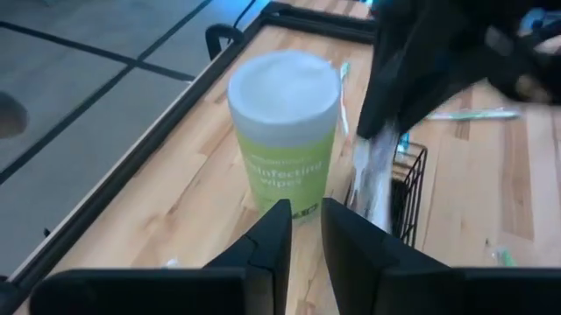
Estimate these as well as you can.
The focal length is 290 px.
forward TCP travel left to the green cup at column 285, row 131: 136 millimetres
fingertip-to-green cup at column 285, row 131 lateral offset: Left: 8 millimetres
